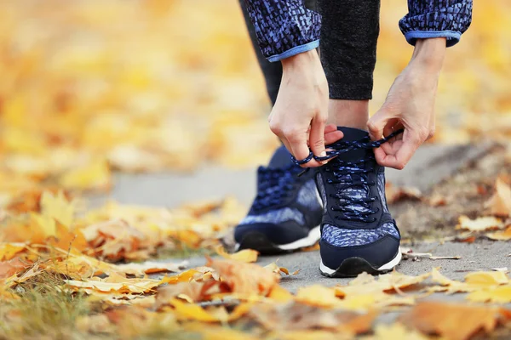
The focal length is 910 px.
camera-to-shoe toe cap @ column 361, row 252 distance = 108.0 centimeters
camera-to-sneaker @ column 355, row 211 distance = 112.9 centimeters
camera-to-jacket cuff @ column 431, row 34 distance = 106.4 centimeters
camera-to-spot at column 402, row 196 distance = 159.1 centimeters
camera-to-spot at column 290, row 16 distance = 103.4 centimeters
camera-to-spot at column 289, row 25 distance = 103.1 centimeters
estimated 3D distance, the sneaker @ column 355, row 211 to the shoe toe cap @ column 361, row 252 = 6.8 centimeters
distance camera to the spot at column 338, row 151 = 112.7 centimeters
